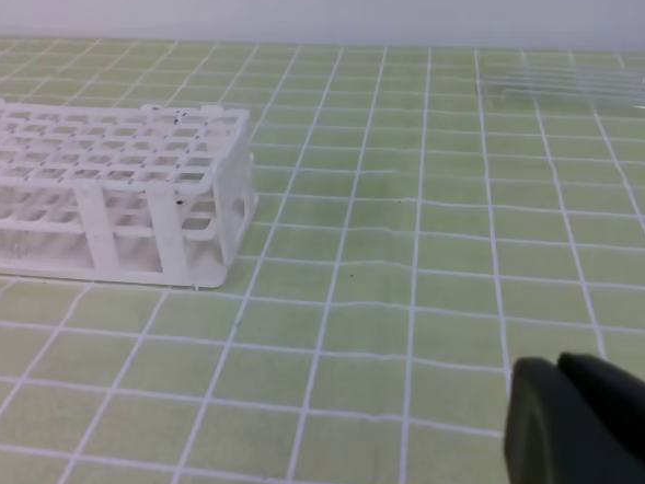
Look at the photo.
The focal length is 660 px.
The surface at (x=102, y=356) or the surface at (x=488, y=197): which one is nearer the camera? The surface at (x=102, y=356).
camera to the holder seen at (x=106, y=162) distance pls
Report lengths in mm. Roughly 377 mm.
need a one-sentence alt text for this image A white slotted rack sits on a green surface with a white grid, with dark gripper tips at the lower right.
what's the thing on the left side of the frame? white plastic rack with slots
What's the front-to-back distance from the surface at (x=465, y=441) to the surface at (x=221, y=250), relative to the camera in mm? Roughly 96 mm.
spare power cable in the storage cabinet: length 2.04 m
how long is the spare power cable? The spare power cable is 2.04 m long.
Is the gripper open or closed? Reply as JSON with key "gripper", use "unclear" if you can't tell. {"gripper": "closed"}
